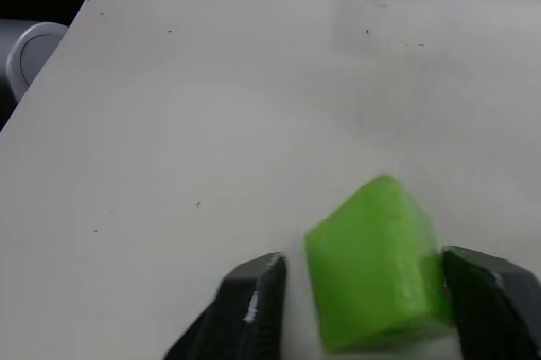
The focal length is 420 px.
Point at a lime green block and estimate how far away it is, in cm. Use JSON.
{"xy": [373, 257], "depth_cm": 8.1}
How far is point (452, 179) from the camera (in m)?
0.106
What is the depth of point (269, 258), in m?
0.094
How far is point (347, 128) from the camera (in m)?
0.115
